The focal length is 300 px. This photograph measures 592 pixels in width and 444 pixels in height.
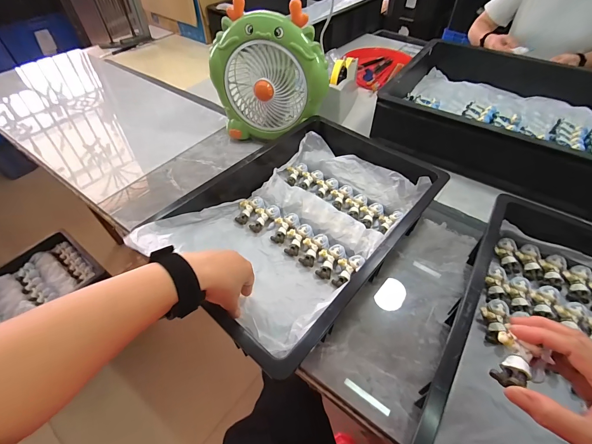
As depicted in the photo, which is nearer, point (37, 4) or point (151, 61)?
point (151, 61)

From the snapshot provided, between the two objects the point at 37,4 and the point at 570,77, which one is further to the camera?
the point at 37,4

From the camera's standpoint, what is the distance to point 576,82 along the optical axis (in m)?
0.65

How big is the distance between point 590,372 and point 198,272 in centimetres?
32.9

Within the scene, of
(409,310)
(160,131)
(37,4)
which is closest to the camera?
(409,310)

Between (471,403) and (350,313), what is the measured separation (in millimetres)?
181

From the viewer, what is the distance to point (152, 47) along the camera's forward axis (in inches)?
45.15

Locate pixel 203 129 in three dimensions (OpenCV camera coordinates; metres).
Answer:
(-0.241, -0.240, 0.768)

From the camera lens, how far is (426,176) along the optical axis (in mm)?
540

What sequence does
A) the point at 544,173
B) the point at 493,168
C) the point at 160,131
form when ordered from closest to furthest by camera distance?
the point at 544,173 < the point at 493,168 < the point at 160,131

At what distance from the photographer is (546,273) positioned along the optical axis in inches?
18.09

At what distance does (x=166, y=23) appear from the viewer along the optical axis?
47.84 inches

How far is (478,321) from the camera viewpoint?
43.5 cm

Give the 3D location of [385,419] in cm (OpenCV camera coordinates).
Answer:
(11.0, 24.4, 36.3)

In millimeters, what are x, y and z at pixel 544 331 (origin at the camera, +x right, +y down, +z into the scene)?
(212, 94, 254)

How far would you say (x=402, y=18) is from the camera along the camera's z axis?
199.1cm

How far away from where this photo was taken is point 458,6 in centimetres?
168.9

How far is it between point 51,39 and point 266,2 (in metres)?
1.45

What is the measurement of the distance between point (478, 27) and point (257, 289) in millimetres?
1214

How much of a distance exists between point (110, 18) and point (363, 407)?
230.7 cm

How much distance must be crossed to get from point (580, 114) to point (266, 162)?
0.71 metres

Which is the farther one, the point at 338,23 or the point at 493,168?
the point at 338,23

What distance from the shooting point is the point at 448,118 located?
61.3 cm
